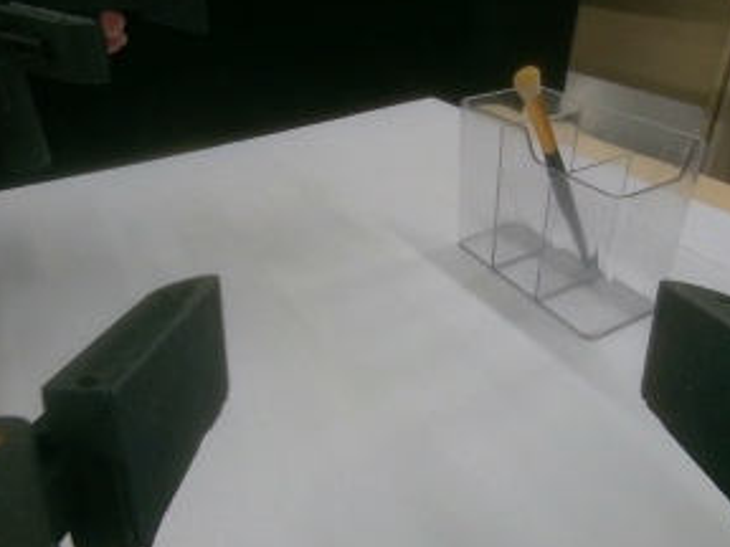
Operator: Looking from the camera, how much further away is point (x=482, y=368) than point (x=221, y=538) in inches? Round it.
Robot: ~3 inches
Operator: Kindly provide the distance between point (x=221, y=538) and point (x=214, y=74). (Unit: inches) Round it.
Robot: ~37 inches
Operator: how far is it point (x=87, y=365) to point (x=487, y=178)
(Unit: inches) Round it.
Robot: ~12 inches
